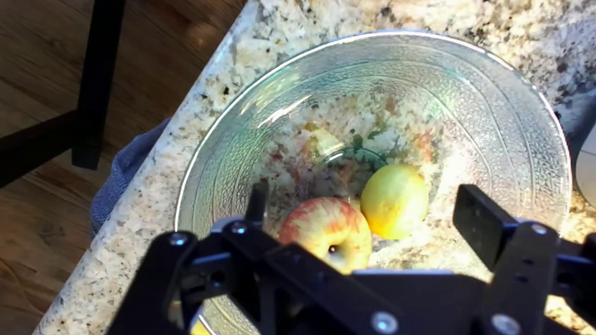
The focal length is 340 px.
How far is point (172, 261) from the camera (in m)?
0.097
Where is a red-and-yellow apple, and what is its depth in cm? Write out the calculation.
Location: (326, 226)
Endpoints: (291, 211), (371, 251)
Apparent size = √((371 - 291)² + (251 - 211)²) = 89 px
Physical size ≈ 7.6 cm
Depth = focal length · physical size / apparent size = 340 · 7.6 / 89 = 29.0 cm
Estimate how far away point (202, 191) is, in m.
0.253
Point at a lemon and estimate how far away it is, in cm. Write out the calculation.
Location: (394, 199)
Endpoints: (394, 164), (394, 238)
Apparent size = 238 - 164 = 74 px
Physical size ≈ 6.6 cm
Depth = focal length · physical size / apparent size = 340 · 6.6 / 74 = 30.3 cm
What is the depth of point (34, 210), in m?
1.299
